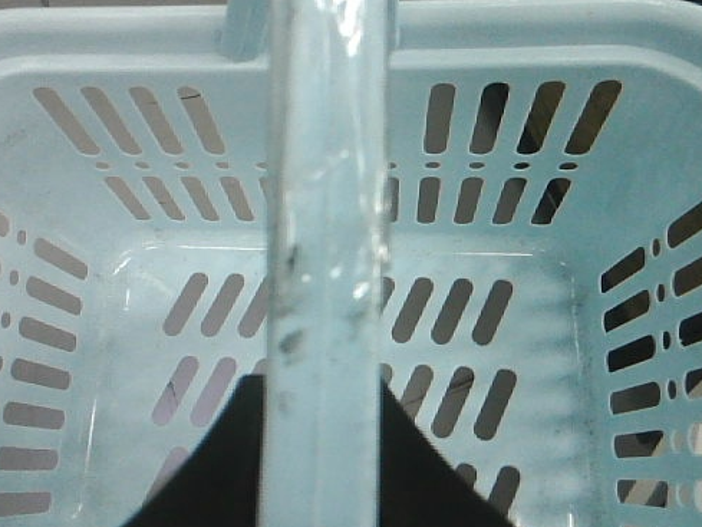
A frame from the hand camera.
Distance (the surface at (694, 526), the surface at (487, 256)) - 139 millimeters
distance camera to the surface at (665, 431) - 255 millimeters
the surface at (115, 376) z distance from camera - 327 millimeters
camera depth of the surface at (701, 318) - 243 millimeters
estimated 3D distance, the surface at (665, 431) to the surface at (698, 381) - 22 millimeters
